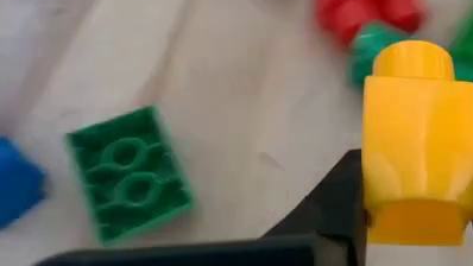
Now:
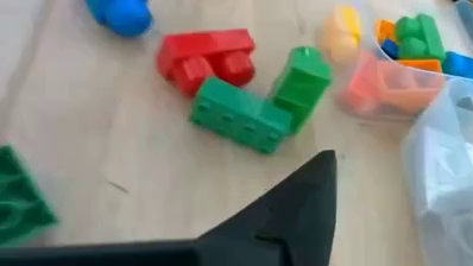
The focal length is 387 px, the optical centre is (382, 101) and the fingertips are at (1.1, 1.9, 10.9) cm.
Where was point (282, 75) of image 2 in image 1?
[470, 16]
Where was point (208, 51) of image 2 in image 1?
out of view
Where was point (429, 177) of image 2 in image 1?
out of view
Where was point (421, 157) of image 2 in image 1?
out of view
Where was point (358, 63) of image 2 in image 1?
out of view
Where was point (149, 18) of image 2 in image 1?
out of view
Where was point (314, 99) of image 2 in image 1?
out of view
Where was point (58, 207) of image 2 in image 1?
[200, 182]
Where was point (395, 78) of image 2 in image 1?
out of view
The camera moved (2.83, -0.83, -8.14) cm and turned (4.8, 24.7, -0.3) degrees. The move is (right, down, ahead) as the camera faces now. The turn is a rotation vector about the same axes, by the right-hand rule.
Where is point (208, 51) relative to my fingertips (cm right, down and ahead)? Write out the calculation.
Match in image 1: out of view, so can't triangulate
Estimated depth ~ 27.3 cm
Right of the camera = (x - centre x) * depth / focal length = (208 - 382) * 27.3 / 387 = -12.3 cm
Down from the camera = (y - centre y) * depth / focal length = (51 - 101) * 27.3 / 387 = -3.5 cm
Offset = (right, down, depth) - fingertips = (-12.3, -3.5, 27.3) - (1.1, 1.9, 10.9) = (-13.4, -5.4, 16.4) cm
Between the fingers? no
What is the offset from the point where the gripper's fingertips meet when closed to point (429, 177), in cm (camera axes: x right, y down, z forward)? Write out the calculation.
Match in image 1: out of view, so can't triangulate
Estimated depth ~ 32.4 cm
Right of the camera = (x - centre x) * depth / focal length = (429 - 382) * 32.4 / 387 = 3.9 cm
Down from the camera = (y - centre y) * depth / focal length = (177 - 101) * 32.4 / 387 = 6.4 cm
Offset = (right, down, depth) - fingertips = (3.9, 6.4, 32.4) - (1.1, 1.9, 10.9) = (2.8, 4.5, 21.5) cm
Between the fingers? no
